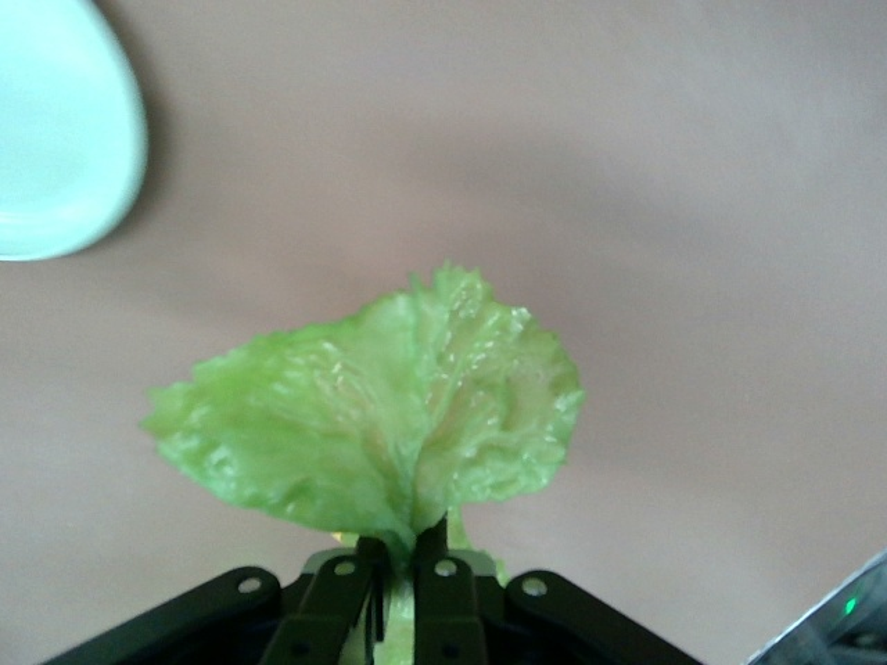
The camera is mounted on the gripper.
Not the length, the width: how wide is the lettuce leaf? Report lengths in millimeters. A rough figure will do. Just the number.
59

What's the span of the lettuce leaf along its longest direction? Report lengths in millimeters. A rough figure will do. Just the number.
96

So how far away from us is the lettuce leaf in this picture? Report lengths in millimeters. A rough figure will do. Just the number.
137

